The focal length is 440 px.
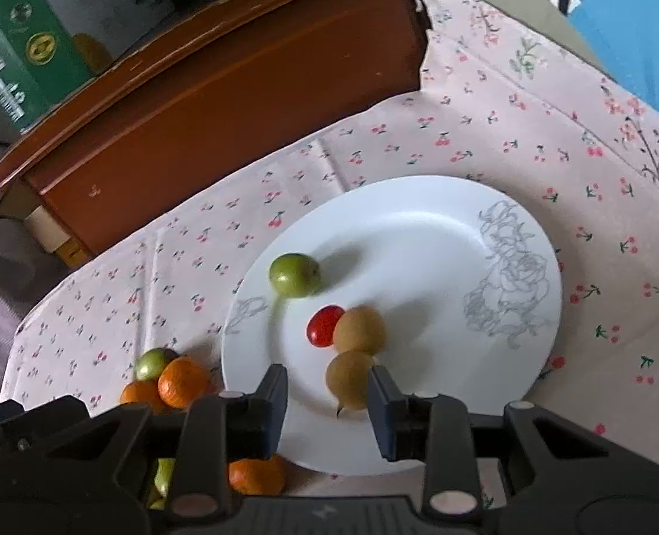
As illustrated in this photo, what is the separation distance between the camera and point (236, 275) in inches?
13.31

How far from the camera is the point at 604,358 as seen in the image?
0.178 metres

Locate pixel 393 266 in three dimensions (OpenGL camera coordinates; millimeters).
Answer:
(40, 0, -273)

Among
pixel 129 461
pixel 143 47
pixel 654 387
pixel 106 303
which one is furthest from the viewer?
pixel 106 303

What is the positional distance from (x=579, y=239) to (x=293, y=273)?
17.6 cm

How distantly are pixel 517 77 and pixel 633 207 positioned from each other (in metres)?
0.121

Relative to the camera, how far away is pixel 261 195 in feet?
1.298

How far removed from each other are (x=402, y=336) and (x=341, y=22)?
284 millimetres

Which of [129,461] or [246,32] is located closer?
[129,461]

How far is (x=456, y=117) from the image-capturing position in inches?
13.94

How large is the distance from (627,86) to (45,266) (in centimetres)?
74.6

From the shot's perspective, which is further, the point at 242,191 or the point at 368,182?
the point at 242,191

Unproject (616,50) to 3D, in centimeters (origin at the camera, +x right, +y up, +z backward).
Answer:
(13.3, 10.1, -15.4)

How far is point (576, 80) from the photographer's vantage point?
0.200 m

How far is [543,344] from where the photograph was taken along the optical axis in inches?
7.37

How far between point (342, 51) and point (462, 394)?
0.319m

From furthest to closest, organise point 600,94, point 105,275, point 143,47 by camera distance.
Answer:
1. point 105,275
2. point 143,47
3. point 600,94

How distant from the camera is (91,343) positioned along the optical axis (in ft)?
1.190

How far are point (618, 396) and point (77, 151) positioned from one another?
18.66 inches

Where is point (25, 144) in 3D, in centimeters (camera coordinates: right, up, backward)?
(-29.9, 12.2, -34.6)

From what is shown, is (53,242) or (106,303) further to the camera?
(53,242)

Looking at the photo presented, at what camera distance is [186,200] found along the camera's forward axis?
1.470 ft

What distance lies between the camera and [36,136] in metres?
0.344
